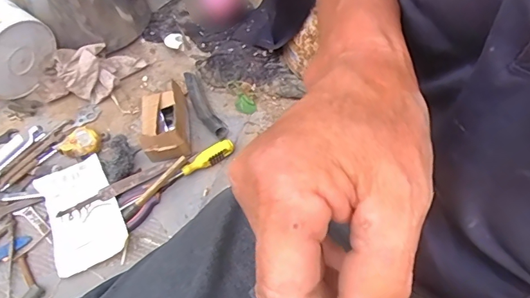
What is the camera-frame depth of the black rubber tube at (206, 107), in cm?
88.2
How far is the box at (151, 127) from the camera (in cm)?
81.6
